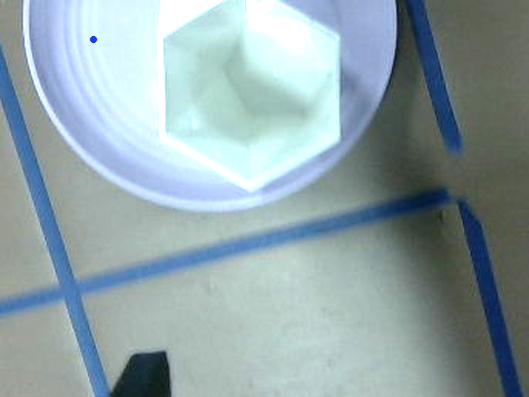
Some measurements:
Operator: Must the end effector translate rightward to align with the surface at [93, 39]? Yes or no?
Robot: No
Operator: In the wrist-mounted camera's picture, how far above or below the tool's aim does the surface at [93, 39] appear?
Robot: 6.6 cm up
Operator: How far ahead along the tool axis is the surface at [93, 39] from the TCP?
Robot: About 27.4 cm
